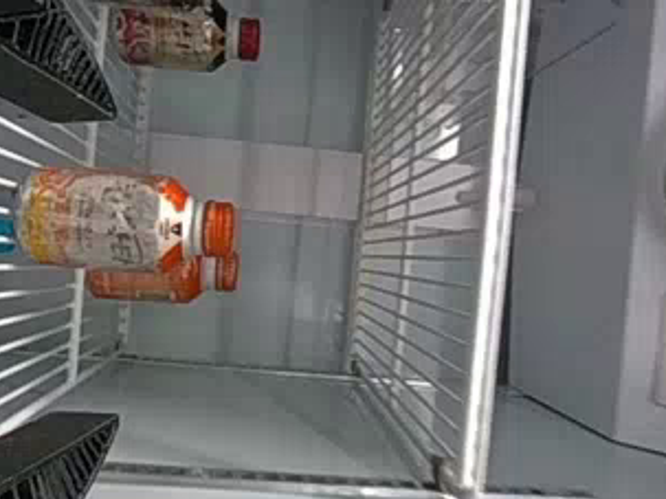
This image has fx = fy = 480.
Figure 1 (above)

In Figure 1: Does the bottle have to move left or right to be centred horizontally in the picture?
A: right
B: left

A

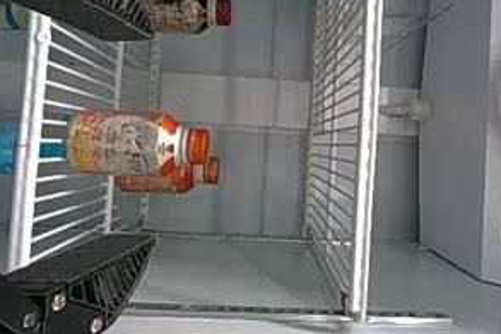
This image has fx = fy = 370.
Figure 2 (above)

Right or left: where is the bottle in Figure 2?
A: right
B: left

B

